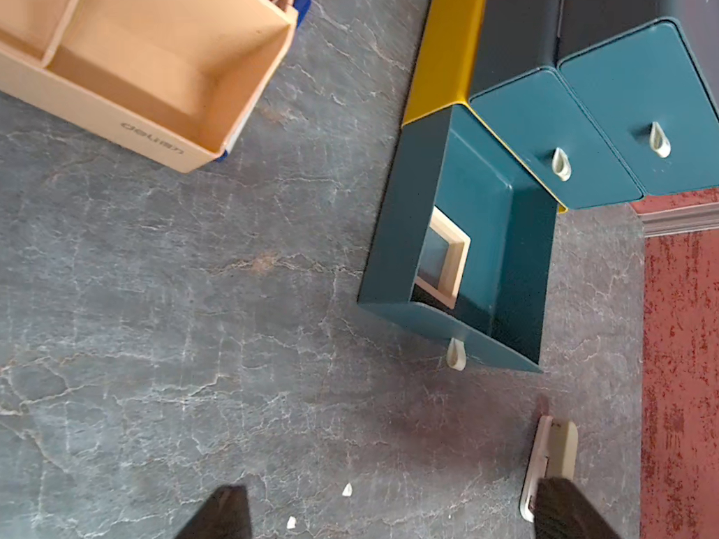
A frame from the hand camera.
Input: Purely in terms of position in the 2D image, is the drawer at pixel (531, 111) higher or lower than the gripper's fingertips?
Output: In the 2D image, the drawer at pixel (531, 111) appears higher than the gripper's fingertips.
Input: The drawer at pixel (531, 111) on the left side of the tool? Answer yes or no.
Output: no
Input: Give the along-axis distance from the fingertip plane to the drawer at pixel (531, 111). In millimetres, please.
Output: The drawer at pixel (531, 111): 302 mm.
